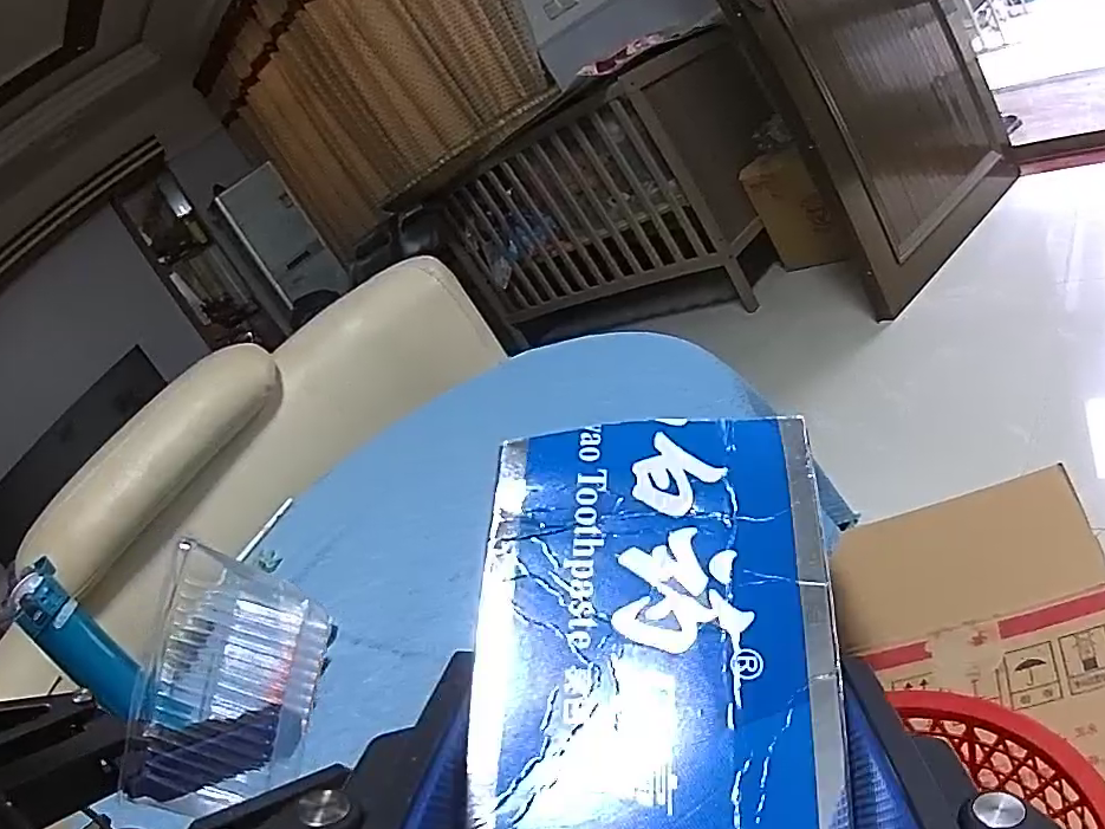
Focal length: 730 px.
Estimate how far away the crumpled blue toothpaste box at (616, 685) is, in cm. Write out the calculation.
True size ≈ 5.6 cm
Edge pixels: (472, 691), (840, 676)
Apparent size = sqrt((840 - 472)^2 + (691 - 676)^2) = 368 px
Depth = focal length * true size / apparent size = 730 * 5.6 / 368 = 11.1 cm
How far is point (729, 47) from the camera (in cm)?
218.6
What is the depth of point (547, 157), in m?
2.252
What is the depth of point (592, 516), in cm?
12.0
